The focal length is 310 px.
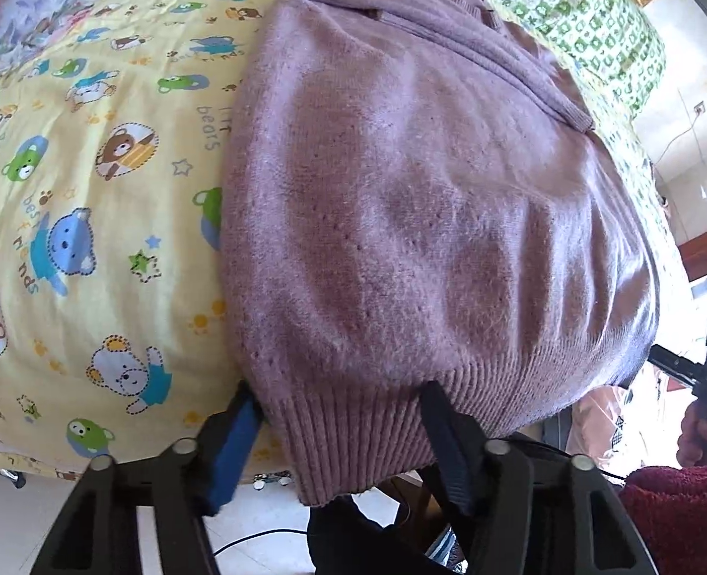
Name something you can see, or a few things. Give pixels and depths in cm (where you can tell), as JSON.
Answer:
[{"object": "bear-print sheet", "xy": [72, 208]}, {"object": "purple sweater", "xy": [430, 229], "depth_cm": 12.1}]

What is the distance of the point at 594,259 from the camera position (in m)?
0.193

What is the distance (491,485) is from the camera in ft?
0.196

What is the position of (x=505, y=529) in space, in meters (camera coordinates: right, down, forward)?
(0.031, 0.047, 0.042)

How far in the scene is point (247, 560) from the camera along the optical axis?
562 mm

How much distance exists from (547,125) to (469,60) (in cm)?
11.6

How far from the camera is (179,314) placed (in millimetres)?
90

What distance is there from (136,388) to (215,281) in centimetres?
4.8

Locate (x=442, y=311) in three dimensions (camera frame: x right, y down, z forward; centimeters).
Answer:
(3.6, 0.9, 12.1)

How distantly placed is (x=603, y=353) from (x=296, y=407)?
232 millimetres

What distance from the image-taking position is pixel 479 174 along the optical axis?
154 mm

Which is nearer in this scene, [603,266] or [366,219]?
[366,219]

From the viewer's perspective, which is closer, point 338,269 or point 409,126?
point 338,269

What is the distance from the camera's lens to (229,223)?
0.095 metres

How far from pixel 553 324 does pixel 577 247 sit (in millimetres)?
76

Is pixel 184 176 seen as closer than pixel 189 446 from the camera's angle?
No

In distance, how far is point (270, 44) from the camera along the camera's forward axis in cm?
12.8

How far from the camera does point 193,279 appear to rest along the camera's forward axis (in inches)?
3.71
